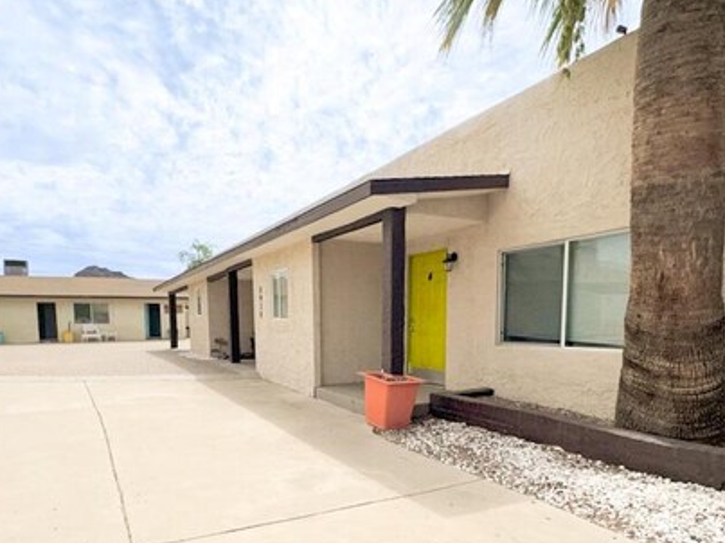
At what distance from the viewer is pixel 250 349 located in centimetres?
1498

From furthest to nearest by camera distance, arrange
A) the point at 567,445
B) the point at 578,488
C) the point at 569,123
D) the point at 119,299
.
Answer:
1. the point at 119,299
2. the point at 569,123
3. the point at 567,445
4. the point at 578,488

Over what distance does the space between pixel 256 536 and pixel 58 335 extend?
88.0 feet

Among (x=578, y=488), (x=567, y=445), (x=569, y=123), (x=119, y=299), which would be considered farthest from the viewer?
(x=119, y=299)

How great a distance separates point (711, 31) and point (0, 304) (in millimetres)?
29798

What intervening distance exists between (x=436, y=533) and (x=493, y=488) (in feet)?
3.47

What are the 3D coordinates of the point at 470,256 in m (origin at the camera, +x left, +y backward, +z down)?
(-1.59, -6.95, -0.21)

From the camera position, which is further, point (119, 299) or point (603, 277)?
point (119, 299)

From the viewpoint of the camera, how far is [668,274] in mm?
4132

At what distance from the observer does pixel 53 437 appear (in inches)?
200

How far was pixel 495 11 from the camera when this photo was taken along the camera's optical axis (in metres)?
5.29

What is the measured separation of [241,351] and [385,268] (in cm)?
1036

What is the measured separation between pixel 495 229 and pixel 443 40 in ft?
8.44

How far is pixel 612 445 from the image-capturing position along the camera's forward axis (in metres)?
4.29

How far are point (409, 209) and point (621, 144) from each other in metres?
2.49

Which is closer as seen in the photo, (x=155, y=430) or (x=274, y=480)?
(x=274, y=480)

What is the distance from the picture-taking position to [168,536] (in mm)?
2845

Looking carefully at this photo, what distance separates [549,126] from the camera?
592 cm

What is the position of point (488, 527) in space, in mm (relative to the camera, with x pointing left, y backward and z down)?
(-874, -3179, 1833)

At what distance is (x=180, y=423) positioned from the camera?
233 inches

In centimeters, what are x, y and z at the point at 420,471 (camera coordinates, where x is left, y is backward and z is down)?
(-53, -427, 195)

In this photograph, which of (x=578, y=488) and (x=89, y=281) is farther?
(x=89, y=281)

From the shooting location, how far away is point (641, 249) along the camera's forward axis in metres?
4.33
